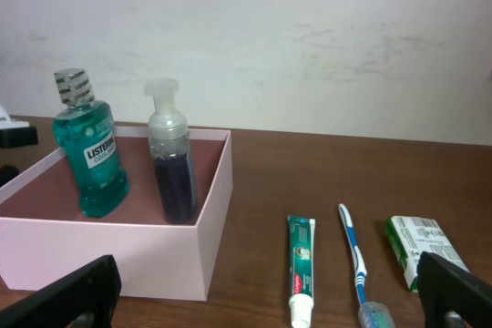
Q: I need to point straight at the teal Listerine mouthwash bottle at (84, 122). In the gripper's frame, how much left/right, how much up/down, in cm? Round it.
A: The in-plane displacement from the gripper axis to the teal Listerine mouthwash bottle at (84, 122) amounts to 19 cm left and 2 cm down.
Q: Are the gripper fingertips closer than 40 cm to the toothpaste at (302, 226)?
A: Yes
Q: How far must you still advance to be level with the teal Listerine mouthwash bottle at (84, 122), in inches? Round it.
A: The approach-axis offset between the TCP and the teal Listerine mouthwash bottle at (84, 122) is 9 in.
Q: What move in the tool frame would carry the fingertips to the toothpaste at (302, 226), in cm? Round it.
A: Measured from the fingertips in gripper coordinates, the toothpaste at (302, 226) lies 5 cm right, 14 cm down and 22 cm forward.
